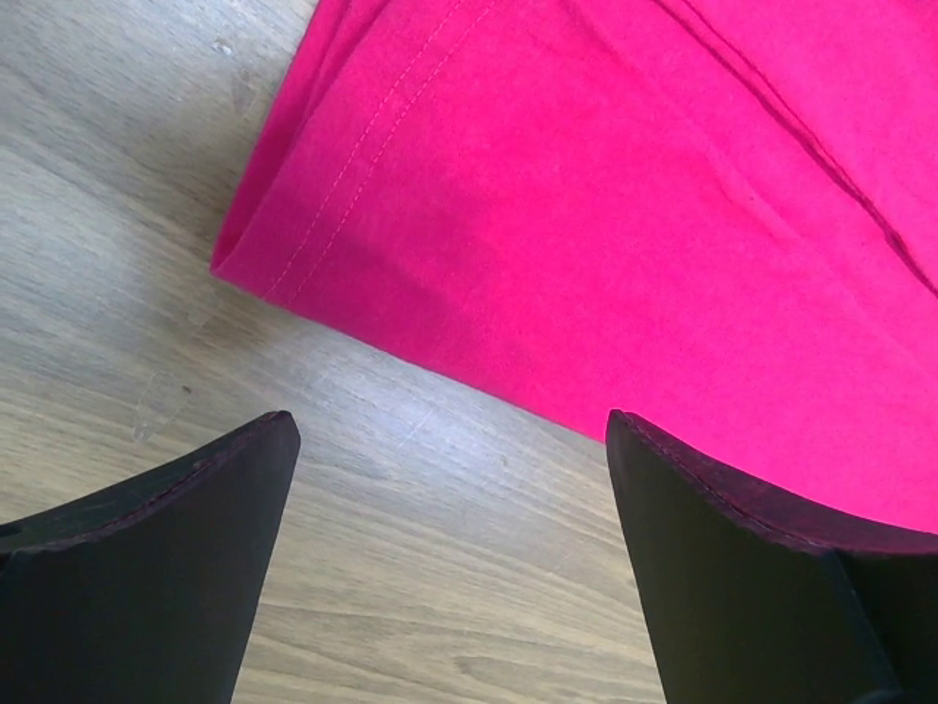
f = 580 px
Query: Relative to the hand, does the pink cloth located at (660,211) fall on the left or right?
A: right
B: left
Result: A
Query: In the approach direction, what's the distance between the fingertips and the pink cloth?
A: 14.2 cm
B: 23.1 cm
C: 8.7 cm
Result: C
